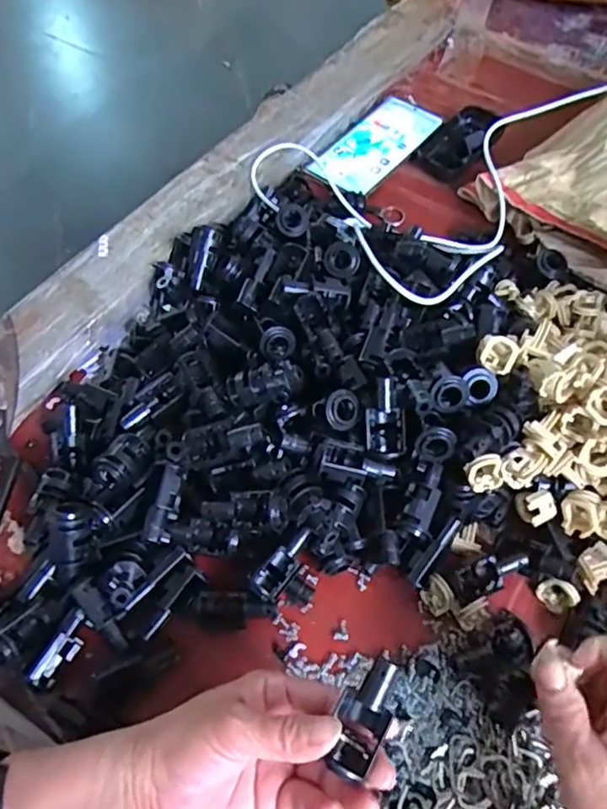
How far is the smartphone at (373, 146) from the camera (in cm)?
63.3
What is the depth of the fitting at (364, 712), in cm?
27.8
